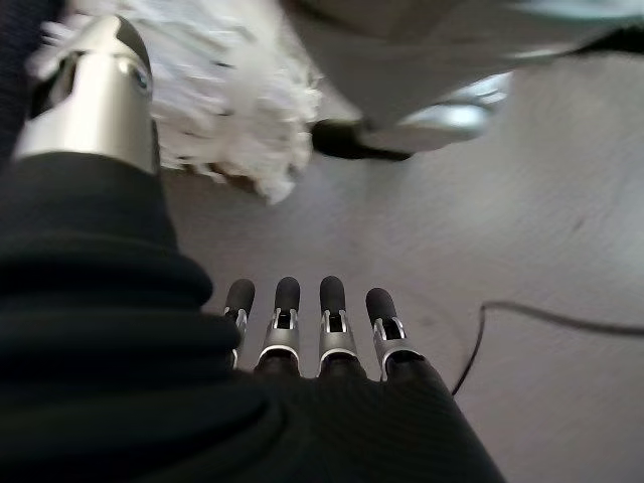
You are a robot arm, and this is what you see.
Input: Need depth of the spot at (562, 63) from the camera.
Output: Approximately 50.5cm.
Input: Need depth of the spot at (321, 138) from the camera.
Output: Approximately 57.7cm.
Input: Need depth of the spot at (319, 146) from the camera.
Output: Approximately 58.5cm.
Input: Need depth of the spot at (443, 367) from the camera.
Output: Approximately 55.5cm.
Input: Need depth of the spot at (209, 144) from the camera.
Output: Approximately 45.7cm.
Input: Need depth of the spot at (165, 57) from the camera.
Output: Approximately 32.0cm.
